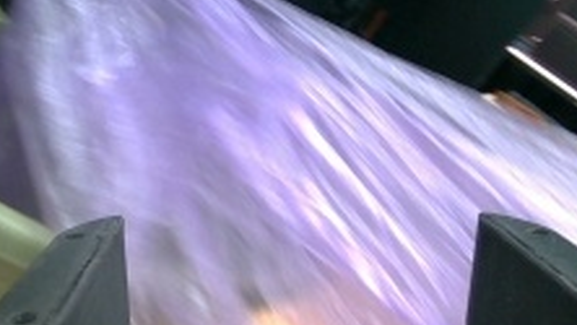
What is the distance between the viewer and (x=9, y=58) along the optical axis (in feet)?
0.520

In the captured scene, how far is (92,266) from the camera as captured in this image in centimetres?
7.8

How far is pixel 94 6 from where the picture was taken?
168 mm

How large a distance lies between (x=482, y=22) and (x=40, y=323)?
1814 mm

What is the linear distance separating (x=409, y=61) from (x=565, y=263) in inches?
74.80

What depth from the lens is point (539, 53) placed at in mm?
1794

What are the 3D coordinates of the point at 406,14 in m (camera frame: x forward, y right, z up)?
(1.995, 0.396, 0.499)

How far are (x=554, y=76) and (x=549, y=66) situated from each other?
0.036 meters

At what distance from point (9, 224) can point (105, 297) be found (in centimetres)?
6.8

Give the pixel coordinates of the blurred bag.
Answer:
[352, 196]

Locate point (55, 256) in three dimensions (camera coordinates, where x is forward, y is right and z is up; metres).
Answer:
(0.080, -0.034, -0.014)

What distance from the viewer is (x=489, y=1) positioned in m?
1.731

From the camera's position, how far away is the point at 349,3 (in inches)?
83.60

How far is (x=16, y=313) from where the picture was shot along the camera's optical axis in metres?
0.064

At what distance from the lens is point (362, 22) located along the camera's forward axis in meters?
2.156
